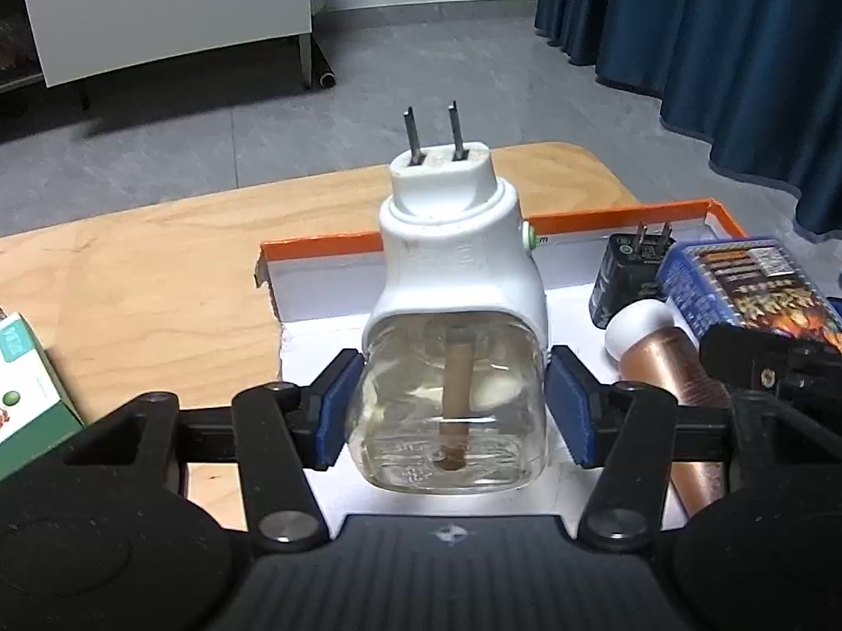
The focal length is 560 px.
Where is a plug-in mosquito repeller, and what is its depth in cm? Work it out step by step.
Pixel: (453, 320)
Endpoints: (378, 298), (545, 300)
Size in pixels = sqrt((545 - 378)^2 + (300 - 298)^2) = 167 px
Physical size ≈ 4.5 cm
Distance from the camera = focal length * physical size / size in pixels = 560 * 4.5 / 167 = 15.1 cm
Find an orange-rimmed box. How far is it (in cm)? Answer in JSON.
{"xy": [637, 218], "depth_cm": 26.1}
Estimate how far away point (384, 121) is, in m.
1.176
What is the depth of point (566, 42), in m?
1.516
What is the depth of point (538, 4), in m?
1.595
